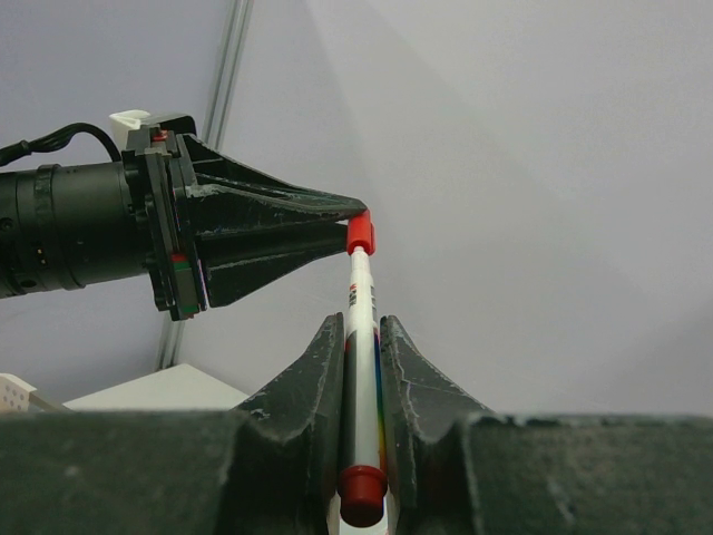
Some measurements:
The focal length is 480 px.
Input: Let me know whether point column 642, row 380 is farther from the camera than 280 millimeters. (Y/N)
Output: Y
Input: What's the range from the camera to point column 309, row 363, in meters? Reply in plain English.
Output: From the viewpoint of this photo, point column 309, row 363 is 0.102 meters away.
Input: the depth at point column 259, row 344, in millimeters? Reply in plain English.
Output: The z-distance from the camera to point column 259, row 344 is 956 millimeters.
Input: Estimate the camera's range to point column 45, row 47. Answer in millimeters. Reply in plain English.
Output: The range from the camera to point column 45, row 47 is 644 millimeters.
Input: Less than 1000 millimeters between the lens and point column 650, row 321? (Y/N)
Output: Y
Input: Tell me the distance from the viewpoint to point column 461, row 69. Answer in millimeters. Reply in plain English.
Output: The distance between the lens and point column 461, row 69 is 763 millimeters.
